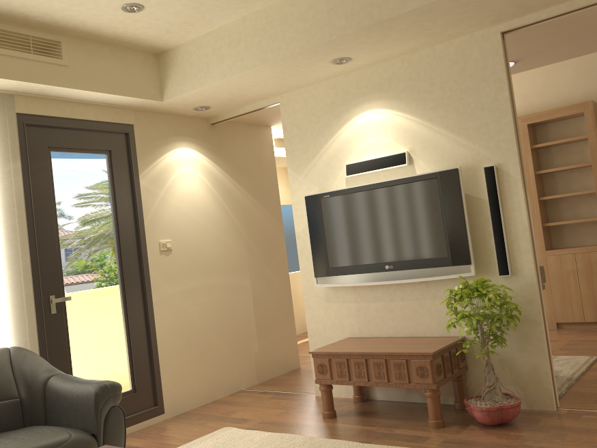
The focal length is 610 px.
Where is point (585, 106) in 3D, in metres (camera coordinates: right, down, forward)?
(3.10, -1.27, 6.44)

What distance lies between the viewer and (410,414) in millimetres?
4311

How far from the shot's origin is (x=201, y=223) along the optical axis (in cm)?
561

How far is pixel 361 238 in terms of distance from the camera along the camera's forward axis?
4681mm

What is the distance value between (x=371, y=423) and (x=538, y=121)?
4.23m

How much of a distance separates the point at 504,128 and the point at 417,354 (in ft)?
5.35

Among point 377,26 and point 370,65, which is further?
point 370,65

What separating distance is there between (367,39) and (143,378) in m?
3.16

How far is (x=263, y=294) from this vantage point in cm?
614

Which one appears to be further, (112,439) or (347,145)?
(347,145)

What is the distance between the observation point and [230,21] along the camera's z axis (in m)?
4.49

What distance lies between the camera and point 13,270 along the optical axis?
4.18 meters

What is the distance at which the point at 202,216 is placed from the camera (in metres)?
5.63

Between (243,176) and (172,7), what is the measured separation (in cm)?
225

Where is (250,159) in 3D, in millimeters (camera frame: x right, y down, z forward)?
(-498, -665, 6230)

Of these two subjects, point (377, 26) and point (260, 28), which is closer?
point (377, 26)

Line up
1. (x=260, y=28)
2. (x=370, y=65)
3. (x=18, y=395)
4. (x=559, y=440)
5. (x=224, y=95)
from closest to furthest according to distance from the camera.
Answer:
1. (x=559, y=440)
2. (x=18, y=395)
3. (x=260, y=28)
4. (x=370, y=65)
5. (x=224, y=95)

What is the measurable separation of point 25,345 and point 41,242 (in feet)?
2.37

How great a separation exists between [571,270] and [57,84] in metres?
5.46

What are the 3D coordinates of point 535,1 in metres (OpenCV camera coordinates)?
(1.47, -1.38, 3.70)

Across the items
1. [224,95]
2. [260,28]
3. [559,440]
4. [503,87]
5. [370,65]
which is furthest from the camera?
[224,95]

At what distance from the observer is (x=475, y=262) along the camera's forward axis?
4238 mm

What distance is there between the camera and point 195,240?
552 centimetres
